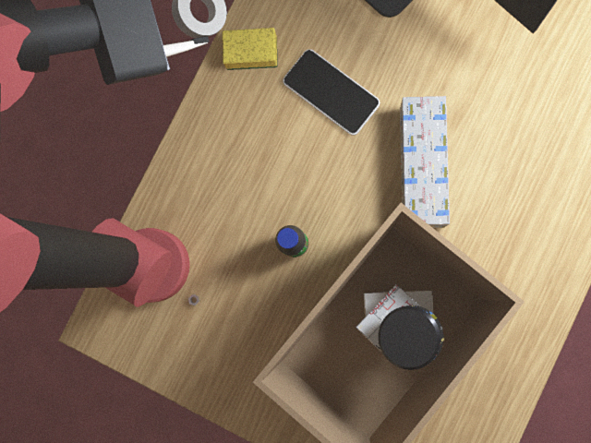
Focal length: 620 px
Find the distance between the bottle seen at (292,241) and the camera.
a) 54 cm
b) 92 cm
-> b
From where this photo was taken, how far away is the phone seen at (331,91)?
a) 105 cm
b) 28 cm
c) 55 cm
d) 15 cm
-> a
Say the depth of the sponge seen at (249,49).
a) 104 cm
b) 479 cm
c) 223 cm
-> a
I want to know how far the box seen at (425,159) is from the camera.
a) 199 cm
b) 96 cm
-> b
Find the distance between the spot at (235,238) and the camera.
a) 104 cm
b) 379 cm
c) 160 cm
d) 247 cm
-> a
